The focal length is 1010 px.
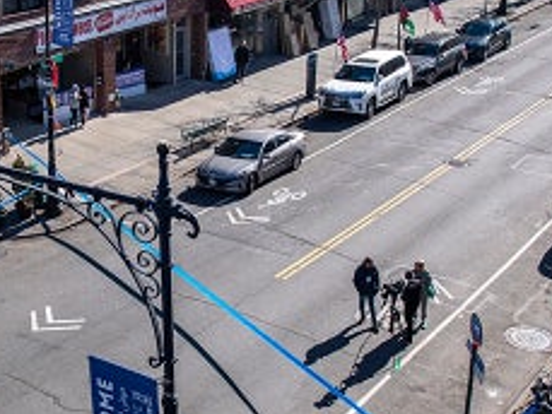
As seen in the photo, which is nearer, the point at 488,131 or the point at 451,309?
the point at 451,309

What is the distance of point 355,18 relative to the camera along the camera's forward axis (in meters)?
51.5

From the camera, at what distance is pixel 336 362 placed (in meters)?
20.8

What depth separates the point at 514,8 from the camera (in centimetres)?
5572

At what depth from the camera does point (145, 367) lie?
19.8 meters

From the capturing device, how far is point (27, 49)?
1262 inches

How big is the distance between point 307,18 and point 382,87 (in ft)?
32.1

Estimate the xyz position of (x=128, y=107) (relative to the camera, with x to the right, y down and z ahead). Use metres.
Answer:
(-5.48, -3.73, 37.23)

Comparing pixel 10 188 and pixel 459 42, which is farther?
pixel 459 42

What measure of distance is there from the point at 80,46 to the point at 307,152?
874 centimetres

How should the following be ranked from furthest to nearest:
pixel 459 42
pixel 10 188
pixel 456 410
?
pixel 459 42 > pixel 10 188 > pixel 456 410

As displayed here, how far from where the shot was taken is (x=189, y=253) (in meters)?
25.3

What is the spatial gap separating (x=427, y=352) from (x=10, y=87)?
19134 millimetres

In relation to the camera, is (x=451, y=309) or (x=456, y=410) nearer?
(x=456, y=410)

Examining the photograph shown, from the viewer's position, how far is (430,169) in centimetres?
3196

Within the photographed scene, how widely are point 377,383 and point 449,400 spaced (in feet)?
4.50

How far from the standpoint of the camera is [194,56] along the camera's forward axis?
134ft

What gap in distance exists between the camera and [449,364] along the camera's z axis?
21.1 meters

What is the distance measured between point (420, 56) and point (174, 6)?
10.3m

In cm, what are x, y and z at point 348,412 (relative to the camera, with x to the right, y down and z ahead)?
(130, 380, 1920)

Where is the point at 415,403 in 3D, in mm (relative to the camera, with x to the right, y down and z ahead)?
(2582, 3676, 19655)

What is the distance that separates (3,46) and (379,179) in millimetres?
12420

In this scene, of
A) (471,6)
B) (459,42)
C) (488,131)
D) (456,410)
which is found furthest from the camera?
(471,6)
